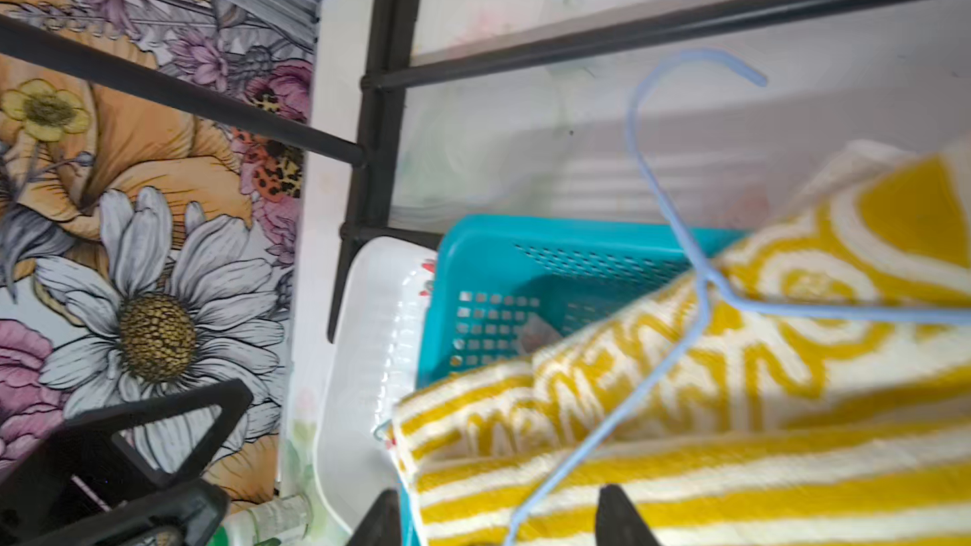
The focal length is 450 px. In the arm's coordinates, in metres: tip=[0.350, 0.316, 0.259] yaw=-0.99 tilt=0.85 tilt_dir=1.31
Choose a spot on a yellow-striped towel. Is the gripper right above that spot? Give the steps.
Yellow-striped towel: at (864, 475)
Going straight down, the gripper lands at: (672, 411)
Offset right in the picture ~ 0.062 m
Offset up in the picture ~ -0.005 m
Picture right, in the arm's axes = (cos(yaw), sin(yaw)) = (cos(-0.99), sin(-0.99)) = (0.549, -0.836)
Picture up, in the arm's axes = (-sin(yaw), cos(yaw)) = (0.836, 0.549)
Move = offset right * picture right + offset up * picture up = 0.062 * (0.549, -0.836) + (-0.005) * (0.836, 0.549) = (0.030, -0.055) m
Goal = tip + move = (0.350, 0.316) + (0.030, -0.055) = (0.380, 0.261) m
Distance to move = sqrt(0.030**2 + (-0.055)**2) = 0.063 m
Lined up (within 0.02 m)? 0.063 >= 0.02, so no
